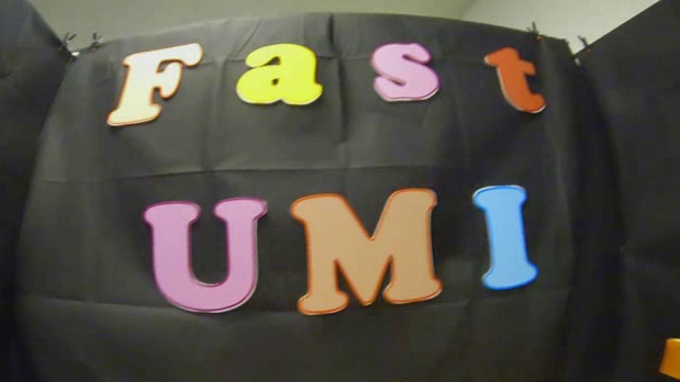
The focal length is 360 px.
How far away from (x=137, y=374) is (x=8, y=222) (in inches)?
22.20

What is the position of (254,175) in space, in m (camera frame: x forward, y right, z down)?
(0.815, -0.204, -0.045)

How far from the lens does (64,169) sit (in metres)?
0.732

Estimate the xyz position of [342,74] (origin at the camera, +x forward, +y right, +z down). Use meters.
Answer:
(0.900, 0.012, -0.362)

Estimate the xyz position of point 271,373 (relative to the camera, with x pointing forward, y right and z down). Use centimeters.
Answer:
(70.6, -15.3, 49.0)

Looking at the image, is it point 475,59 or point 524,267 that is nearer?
point 524,267

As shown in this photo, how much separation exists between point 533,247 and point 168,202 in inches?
36.85

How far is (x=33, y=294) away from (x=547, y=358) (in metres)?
1.399

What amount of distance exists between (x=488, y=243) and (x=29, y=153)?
4.088 feet

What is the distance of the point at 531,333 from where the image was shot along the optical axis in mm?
740

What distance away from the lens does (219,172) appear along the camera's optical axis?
812 mm

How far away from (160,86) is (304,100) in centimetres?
42.1

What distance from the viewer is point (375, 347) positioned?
2.418 ft

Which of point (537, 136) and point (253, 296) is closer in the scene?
point (253, 296)

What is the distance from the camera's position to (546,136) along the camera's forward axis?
2.879 ft

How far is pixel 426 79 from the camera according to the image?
890 mm

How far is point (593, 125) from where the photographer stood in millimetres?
847

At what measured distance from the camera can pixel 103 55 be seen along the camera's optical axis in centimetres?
87.6

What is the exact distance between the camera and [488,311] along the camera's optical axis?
75.4 cm

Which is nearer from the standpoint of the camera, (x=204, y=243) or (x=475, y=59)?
(x=204, y=243)

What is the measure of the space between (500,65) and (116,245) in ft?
3.960
